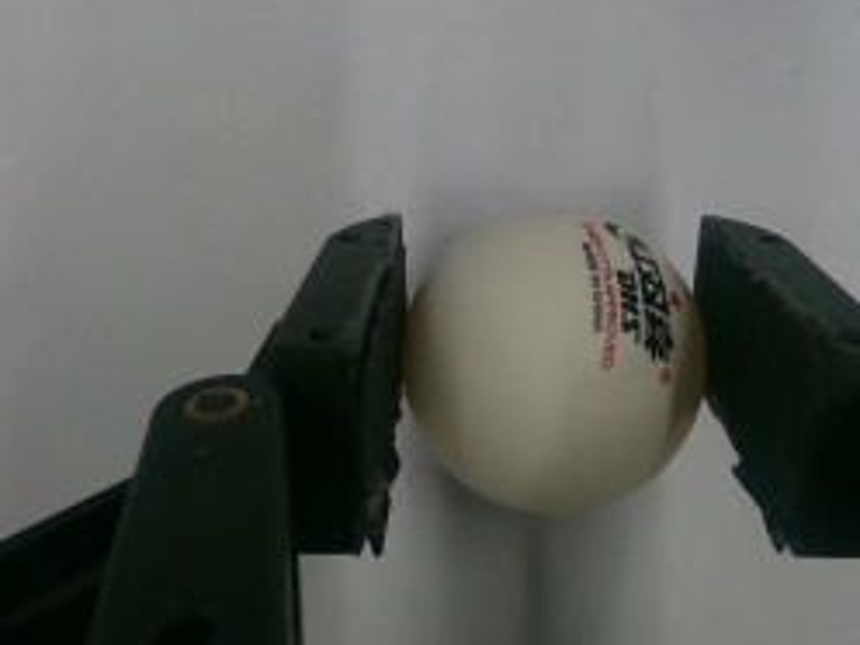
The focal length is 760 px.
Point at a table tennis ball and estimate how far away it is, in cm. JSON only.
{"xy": [553, 341], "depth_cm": 7.6}
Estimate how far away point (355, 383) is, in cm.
7.0
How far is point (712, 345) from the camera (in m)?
0.090
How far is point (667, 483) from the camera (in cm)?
12.5
